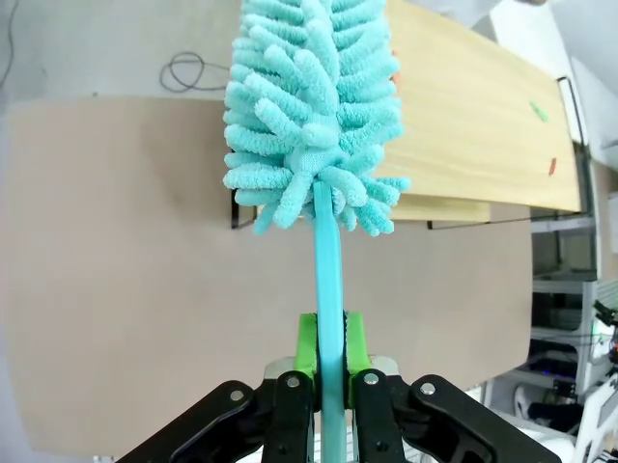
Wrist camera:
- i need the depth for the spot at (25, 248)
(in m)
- 0.416 m
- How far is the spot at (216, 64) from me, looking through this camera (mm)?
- 1352 mm
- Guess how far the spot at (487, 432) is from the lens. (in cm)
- 7.6 cm
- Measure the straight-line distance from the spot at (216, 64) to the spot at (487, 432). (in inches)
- 61.9 in
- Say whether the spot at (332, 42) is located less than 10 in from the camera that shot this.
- Yes
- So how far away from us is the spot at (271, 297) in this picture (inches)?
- 22.3 in
